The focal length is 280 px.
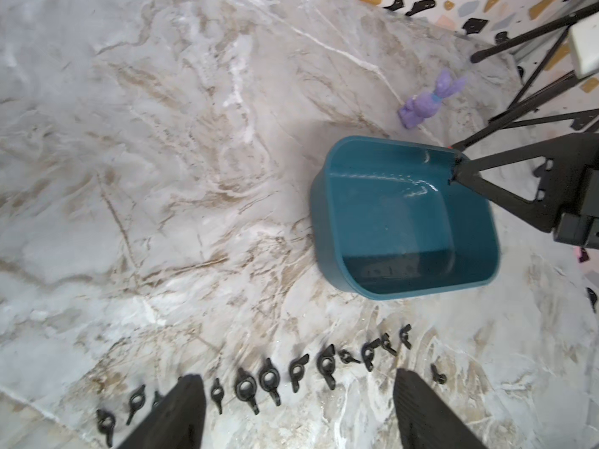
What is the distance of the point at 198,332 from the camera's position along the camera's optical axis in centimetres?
26.0

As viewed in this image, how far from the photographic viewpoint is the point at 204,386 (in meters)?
0.252

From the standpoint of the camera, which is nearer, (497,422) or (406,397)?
(406,397)

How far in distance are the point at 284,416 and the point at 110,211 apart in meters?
0.239

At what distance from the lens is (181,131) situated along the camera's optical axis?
0.297m

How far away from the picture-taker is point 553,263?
0.500m

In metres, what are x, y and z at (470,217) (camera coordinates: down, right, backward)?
(-0.008, 0.230, -0.385)

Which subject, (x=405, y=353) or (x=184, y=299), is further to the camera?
(x=405, y=353)

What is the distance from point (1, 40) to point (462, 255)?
1.782 feet

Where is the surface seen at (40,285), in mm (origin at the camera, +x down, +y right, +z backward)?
(45, -204, -224)

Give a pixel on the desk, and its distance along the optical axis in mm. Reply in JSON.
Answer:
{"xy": [118, 136], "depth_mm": 272}

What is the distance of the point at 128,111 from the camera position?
0.923ft

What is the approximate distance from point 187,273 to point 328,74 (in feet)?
1.009

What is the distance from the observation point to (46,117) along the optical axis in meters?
0.253

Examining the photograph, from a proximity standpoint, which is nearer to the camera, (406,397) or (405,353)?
(406,397)

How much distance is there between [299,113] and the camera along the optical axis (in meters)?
0.362

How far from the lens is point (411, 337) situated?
349 millimetres

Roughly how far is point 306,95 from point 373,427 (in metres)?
0.373
